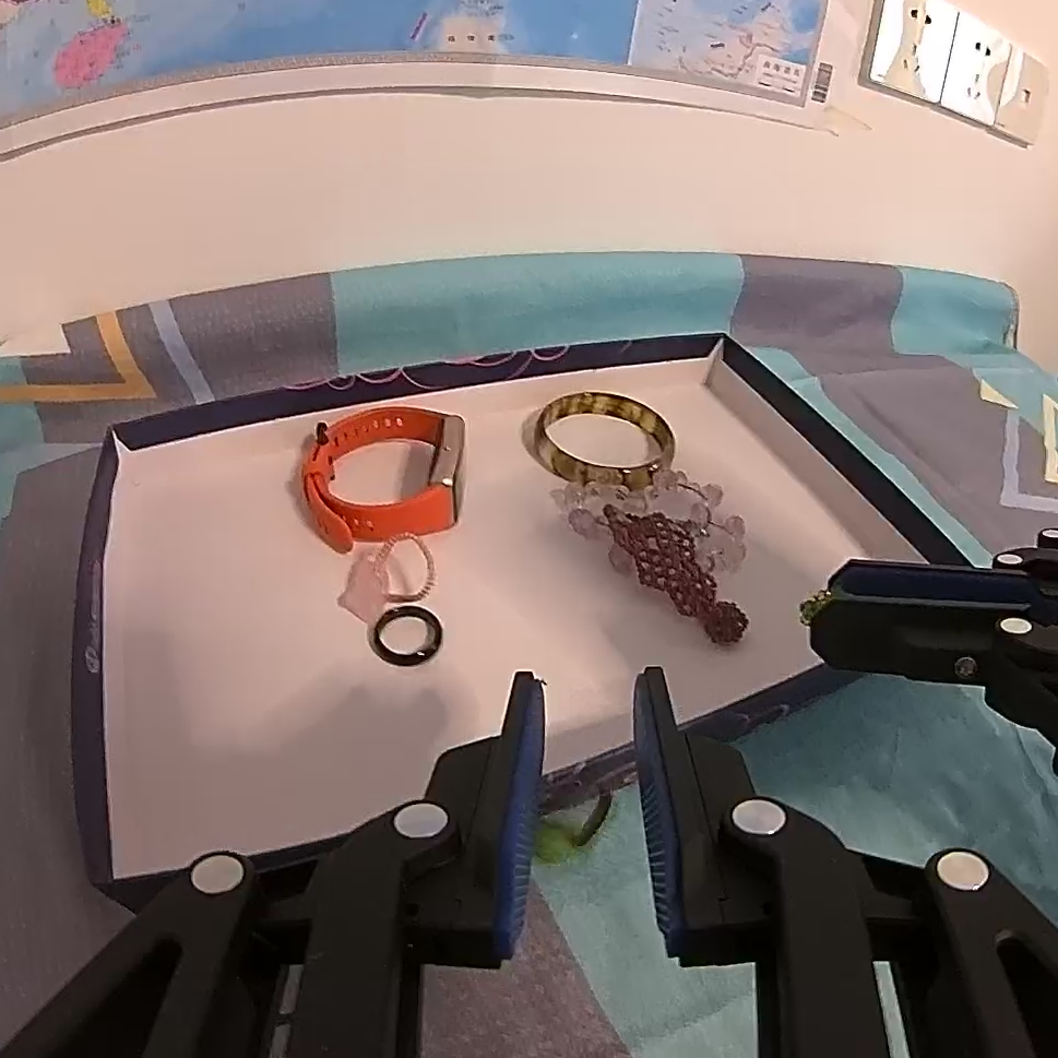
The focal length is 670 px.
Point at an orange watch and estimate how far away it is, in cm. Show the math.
Location: (423, 514)
Edges: (305, 492), (462, 458)
Span in pixels = sqrt((462 - 305)^2 + (492 - 458)^2) = 161 px
Physical span: about 5.8 cm
Depth = focal length * physical span / span in pixels = 670 * 5.8 / 161 = 24.1 cm
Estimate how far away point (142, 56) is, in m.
0.20
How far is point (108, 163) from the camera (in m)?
0.22
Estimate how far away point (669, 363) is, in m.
0.33
